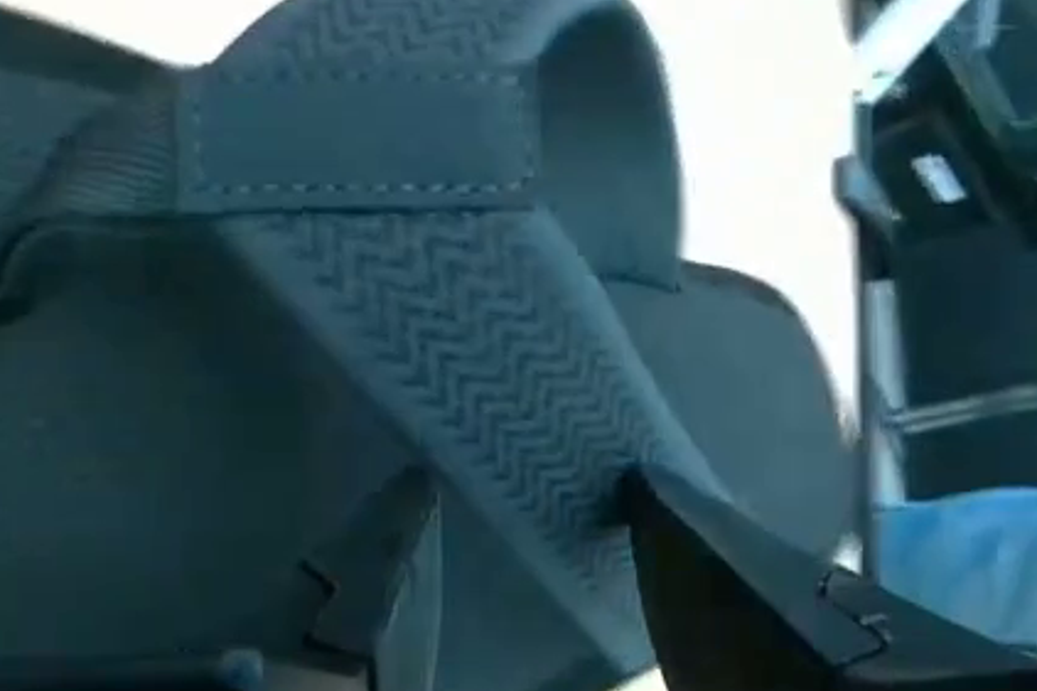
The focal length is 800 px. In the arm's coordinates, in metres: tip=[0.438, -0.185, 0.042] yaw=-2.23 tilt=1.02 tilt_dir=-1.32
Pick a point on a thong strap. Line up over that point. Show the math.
Thong strap: pixel (519, 480)
Where the gripper would land: (539, 491)
Error right in the picture ≈ -0.009 m
Error up in the picture ≈ -0.001 m
Picture right, in the arm's axes = (cos(yaw), sin(yaw)) = (cos(-2.23), sin(-2.23)) = (-0.612, -0.790)
Picture up, in the arm's axes = (-sin(yaw), cos(yaw)) = (0.790, -0.612)
Move = error right × picture right + error up × picture up = -0.009 × (-0.612, -0.790) + (-0.001) × (0.790, -0.612) = (0.005, 0.008) m
Target = tip + move = (0.438, -0.185) + (0.005, 0.008) = (0.443, -0.177) m
Length of the move = √(0.005² + 0.008²) = 0.009 m
Lined up already (within 0.02 m)? 0.009 < 0.02, so yes
